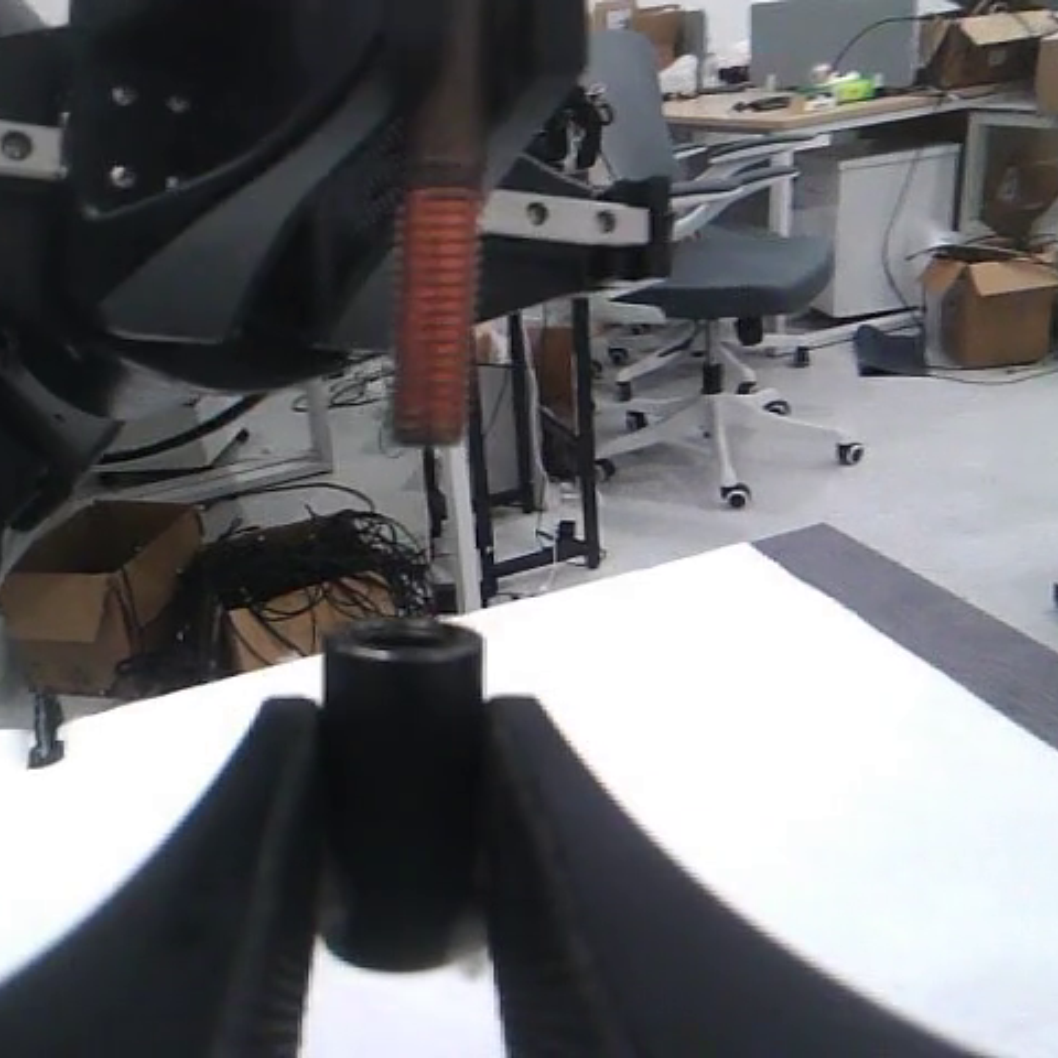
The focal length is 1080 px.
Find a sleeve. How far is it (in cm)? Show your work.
Pixel: (400, 761)
Opposite edges: (402, 618), (402, 970)
Size in the image = 970 - 618 = 352 px
Physical size ≈ 3.5 cm
Depth = focal length * physical size / size in the image = 1080 * 3.5 / 352 = 10.7 cm
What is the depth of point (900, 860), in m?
0.512
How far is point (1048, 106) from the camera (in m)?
2.924
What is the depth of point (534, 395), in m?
2.534
